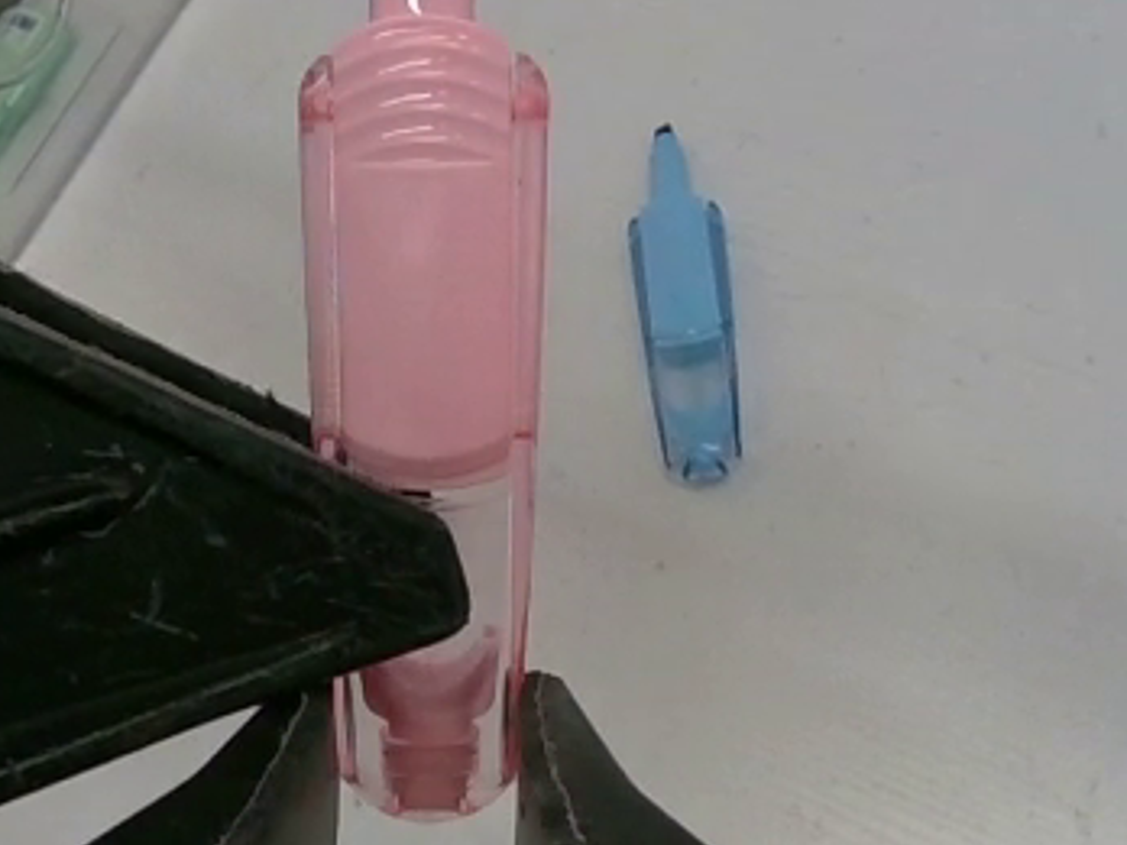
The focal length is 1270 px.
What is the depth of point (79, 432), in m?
0.119
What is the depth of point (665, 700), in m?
0.319
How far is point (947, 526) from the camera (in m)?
0.314
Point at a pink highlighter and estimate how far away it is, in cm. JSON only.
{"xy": [422, 111], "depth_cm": 13.0}
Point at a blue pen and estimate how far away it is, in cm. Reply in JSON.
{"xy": [681, 231], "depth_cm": 35.4}
